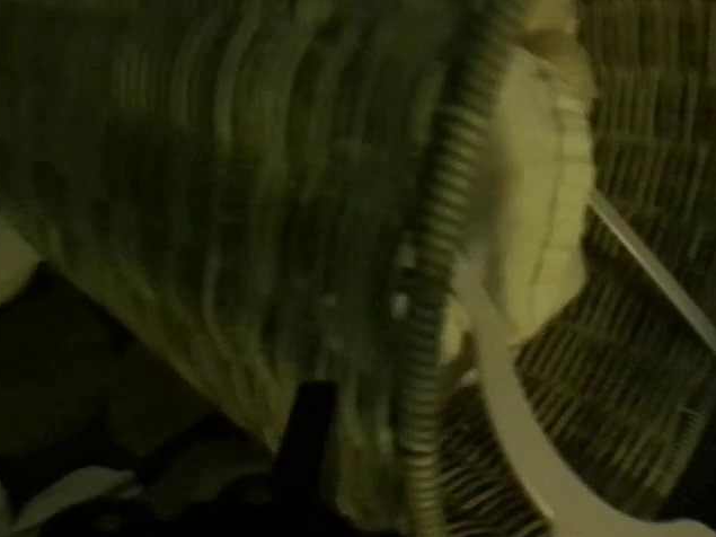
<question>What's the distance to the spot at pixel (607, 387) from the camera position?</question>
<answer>35.8 centimetres</answer>
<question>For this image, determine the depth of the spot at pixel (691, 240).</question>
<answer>36.5 centimetres</answer>
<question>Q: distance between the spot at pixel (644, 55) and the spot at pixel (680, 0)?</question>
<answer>2.7 centimetres</answer>
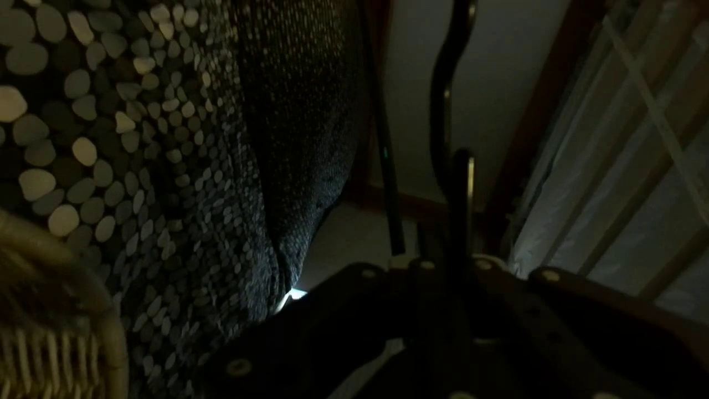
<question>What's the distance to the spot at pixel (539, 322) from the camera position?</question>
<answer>9.3 centimetres</answer>
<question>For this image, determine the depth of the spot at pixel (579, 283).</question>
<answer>11.9 centimetres</answer>
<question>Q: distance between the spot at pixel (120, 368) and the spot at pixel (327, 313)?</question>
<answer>14.7 centimetres</answer>
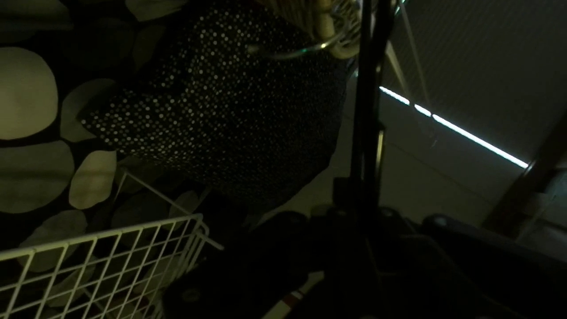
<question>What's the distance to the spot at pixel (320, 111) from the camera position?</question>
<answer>67.0 centimetres</answer>
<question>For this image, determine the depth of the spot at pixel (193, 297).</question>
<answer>8.3 centimetres</answer>
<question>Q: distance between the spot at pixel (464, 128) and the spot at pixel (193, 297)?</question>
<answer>114.8 centimetres</answer>
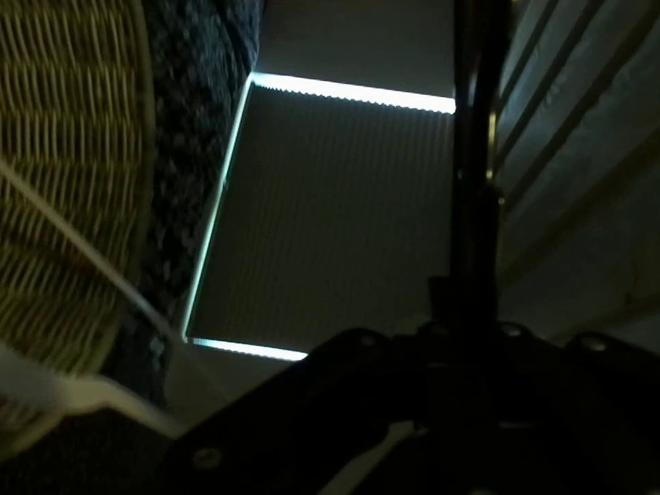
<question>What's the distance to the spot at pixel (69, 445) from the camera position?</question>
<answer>54.2 centimetres</answer>
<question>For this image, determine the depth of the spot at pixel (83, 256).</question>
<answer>34.2 centimetres</answer>
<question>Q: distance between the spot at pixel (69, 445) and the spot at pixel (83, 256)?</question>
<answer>30.4 centimetres</answer>
